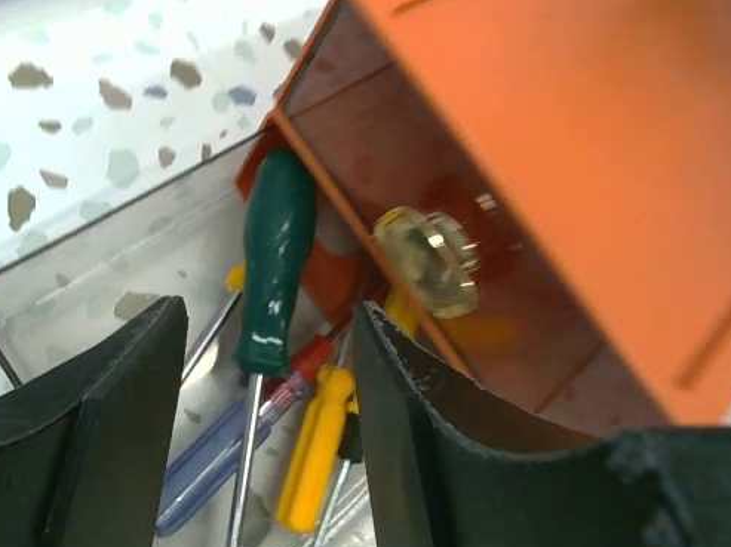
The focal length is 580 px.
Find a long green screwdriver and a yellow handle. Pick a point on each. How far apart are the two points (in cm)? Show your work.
Long green screwdriver: pixel (282, 205), depth ≈ 24.3 cm
Yellow handle: pixel (315, 452), depth ≈ 23.8 cm
Offset across the image ≈ 10.3 cm
Depth offset = 24.3 - 23.8 = 0.5 cm
Distance = √(offset across the image² + depth offset²) = √(10.3² + 0.5²) = 10.3 cm
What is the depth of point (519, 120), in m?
0.17
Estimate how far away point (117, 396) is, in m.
0.09
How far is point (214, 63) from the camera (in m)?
0.32
